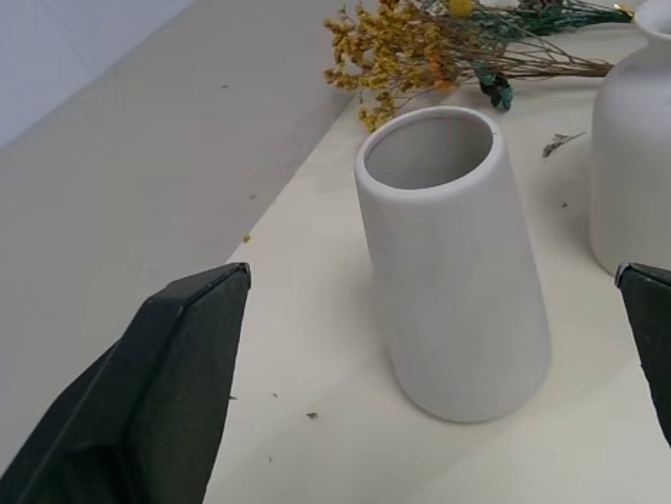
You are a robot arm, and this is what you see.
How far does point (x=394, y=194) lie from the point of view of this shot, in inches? It's roughly 7.4 inches from the lens.
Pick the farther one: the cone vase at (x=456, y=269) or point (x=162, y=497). The cone vase at (x=456, y=269), I'd say.
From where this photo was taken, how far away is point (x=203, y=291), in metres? Somewhere near 0.085 metres.
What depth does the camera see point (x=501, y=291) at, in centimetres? The depth is 21.3 centimetres.
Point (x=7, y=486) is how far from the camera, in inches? Close to 2.3 inches.
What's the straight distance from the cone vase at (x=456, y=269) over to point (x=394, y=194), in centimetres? Somewhere around 3.7 centimetres.
